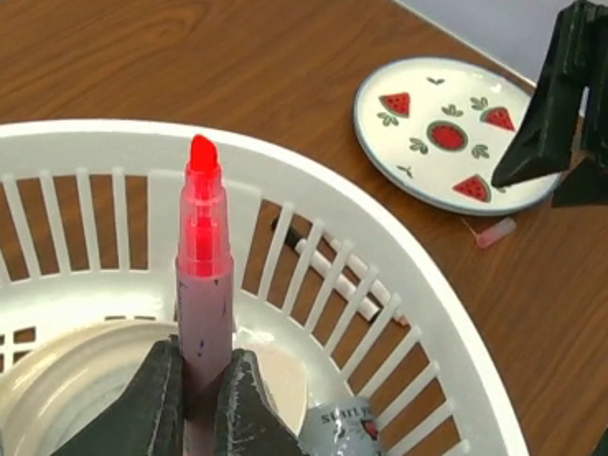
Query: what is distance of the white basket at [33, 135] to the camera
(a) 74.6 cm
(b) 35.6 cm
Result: b
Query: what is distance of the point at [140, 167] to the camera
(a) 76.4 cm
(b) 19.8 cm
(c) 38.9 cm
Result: c
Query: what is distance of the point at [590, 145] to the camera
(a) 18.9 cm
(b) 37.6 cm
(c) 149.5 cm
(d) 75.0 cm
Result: b
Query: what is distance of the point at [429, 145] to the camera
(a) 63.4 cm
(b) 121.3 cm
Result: a
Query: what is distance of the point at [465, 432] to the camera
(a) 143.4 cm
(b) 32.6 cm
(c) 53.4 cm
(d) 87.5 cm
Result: b
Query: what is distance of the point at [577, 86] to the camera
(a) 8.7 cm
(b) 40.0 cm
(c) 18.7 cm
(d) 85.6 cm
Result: b
